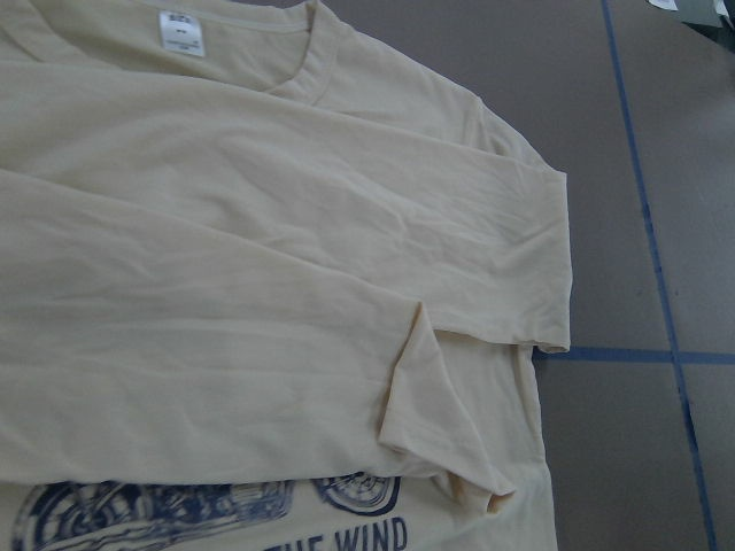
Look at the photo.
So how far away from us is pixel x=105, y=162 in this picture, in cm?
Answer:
Approximately 24.4 cm
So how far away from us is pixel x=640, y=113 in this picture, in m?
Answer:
Approximately 0.519 m
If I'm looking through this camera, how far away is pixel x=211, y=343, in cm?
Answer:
Approximately 24.5 cm
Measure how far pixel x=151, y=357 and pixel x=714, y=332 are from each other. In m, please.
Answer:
Approximately 0.484 m
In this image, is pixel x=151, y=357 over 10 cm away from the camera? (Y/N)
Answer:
Y
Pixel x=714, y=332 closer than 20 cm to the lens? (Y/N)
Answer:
N
